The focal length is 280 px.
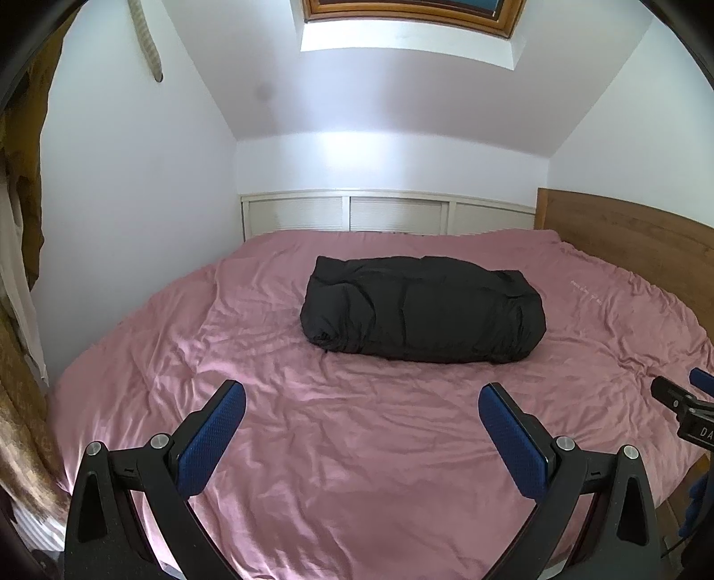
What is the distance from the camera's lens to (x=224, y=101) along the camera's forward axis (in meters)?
1.26

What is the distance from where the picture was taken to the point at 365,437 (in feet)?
1.21

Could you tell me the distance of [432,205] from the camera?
70.30 inches

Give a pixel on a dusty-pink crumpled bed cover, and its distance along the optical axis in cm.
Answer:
[357, 446], 35.4 cm

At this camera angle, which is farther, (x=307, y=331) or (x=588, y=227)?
(x=588, y=227)

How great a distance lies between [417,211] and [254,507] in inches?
73.60

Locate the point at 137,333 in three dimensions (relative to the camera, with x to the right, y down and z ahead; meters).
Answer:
(-0.541, 0.072, 0.502)

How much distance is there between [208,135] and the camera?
50.72 inches

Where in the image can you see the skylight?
(408, 18)

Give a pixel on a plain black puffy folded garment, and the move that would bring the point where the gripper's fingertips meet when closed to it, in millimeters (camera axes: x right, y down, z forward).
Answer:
(424, 308), offset (124, -25, 405)

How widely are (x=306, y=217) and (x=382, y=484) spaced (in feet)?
6.00

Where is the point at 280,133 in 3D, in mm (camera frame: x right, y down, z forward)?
(-558, -1161, 1575)

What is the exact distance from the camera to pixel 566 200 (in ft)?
4.48

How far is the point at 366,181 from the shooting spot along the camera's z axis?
173.0cm

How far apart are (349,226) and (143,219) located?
133.9 cm

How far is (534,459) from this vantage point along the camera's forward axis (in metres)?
0.06

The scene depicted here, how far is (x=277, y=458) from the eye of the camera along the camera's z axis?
320 mm

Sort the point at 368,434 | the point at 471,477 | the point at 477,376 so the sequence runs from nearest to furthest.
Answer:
the point at 471,477 → the point at 368,434 → the point at 477,376

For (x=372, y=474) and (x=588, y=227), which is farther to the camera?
(x=588, y=227)

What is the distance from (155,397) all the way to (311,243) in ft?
3.79

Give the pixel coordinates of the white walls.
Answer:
[134, 178]
